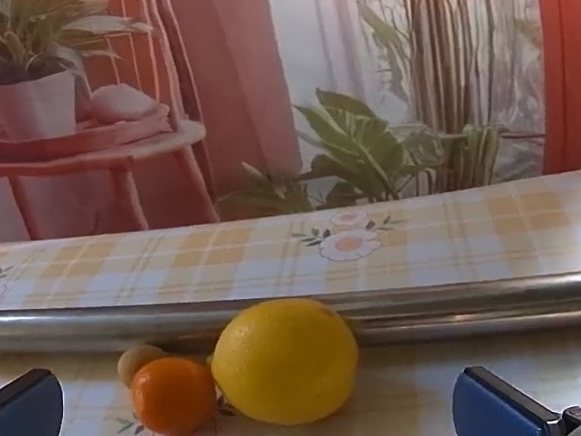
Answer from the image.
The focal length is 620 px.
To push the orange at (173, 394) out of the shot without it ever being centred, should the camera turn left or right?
right
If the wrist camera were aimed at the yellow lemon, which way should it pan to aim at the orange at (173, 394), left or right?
left
